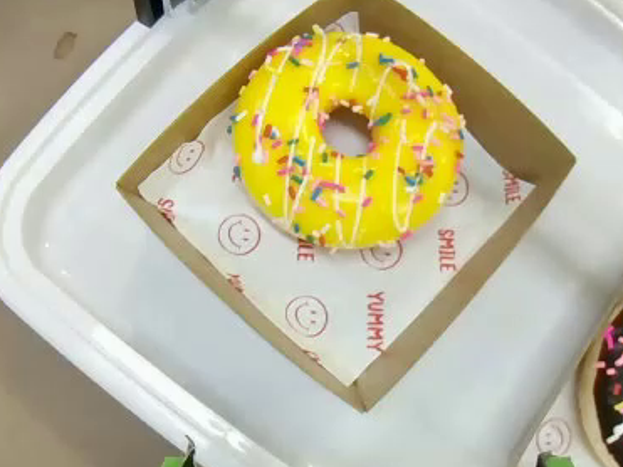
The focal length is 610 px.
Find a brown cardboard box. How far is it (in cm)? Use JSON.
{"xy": [518, 140], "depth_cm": 25.2}
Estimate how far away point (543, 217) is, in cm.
27.1
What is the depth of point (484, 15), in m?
0.285
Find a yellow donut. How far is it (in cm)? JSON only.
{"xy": [340, 202], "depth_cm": 22.4}
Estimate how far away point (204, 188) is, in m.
0.241
